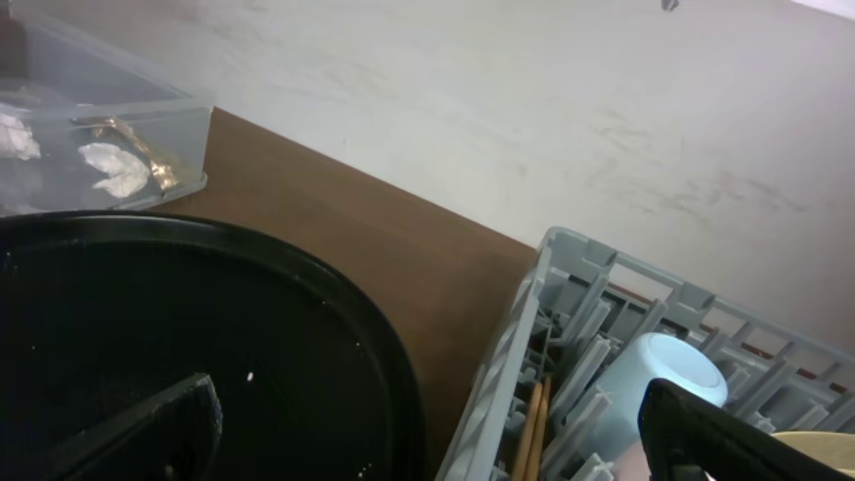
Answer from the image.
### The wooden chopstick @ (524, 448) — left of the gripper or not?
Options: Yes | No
No

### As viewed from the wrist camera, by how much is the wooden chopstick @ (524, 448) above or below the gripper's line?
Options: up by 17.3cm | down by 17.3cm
down by 17.3cm

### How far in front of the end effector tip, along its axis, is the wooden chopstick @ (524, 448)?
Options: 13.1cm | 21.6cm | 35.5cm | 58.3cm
13.1cm

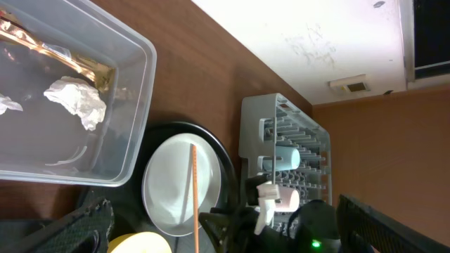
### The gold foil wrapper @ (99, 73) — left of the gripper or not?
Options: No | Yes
Yes

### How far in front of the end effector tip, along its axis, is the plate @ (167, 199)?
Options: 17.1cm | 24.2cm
24.2cm

